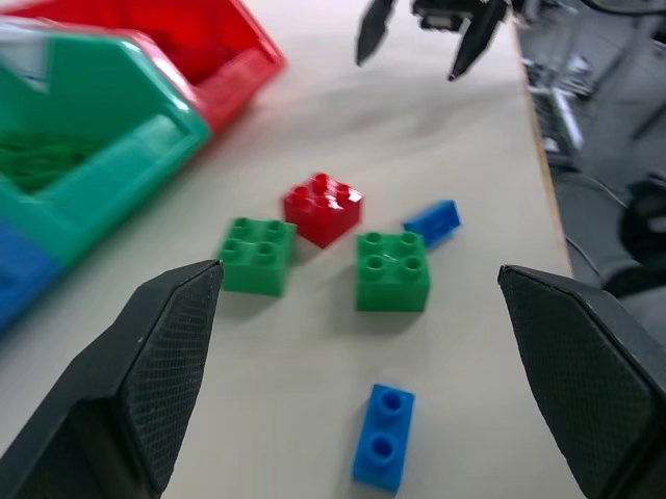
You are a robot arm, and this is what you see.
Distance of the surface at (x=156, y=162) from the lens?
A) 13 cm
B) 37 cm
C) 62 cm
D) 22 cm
D
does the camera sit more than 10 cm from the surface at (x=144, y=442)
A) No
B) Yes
A
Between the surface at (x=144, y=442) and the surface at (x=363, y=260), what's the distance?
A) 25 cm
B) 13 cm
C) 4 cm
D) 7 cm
B
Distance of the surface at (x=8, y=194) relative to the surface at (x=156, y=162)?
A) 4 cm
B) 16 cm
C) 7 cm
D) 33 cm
C
